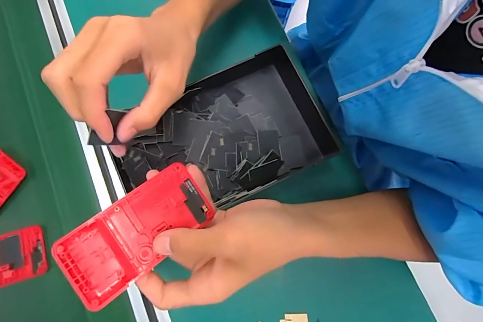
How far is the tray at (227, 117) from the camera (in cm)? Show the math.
Edge pixels: (125, 190), (311, 95)
Real span ≈ 26.8 cm
Span in pixels = √((311 - 125)² + (190 - 95)²) = 209 px
Focal length ≈ 290 px
Distance from the camera = focal length · real span / span in pixels = 290 · 26.8 / 209 = 37.2 cm
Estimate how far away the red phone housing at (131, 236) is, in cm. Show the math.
Edge pixels: (68, 281), (206, 186)
Real span ≈ 14.0 cm
Span in pixels = √((206 - 68)² + (281 - 186)²) = 168 px
Distance from the camera = focal length · real span / span in pixels = 290 · 14.0 / 168 = 24.2 cm
